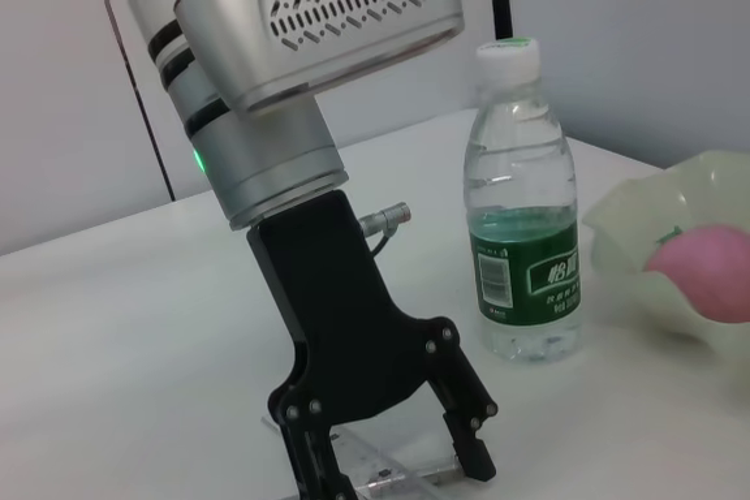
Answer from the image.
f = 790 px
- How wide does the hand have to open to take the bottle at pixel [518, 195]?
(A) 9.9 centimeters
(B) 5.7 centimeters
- (B)
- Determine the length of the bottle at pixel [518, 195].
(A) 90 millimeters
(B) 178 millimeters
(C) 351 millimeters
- (B)
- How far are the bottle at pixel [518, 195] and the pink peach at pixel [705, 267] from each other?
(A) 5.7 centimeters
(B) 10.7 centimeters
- (B)
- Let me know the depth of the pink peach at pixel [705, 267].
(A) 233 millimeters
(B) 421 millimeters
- (B)
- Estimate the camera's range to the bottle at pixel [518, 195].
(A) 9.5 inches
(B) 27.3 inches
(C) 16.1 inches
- (C)
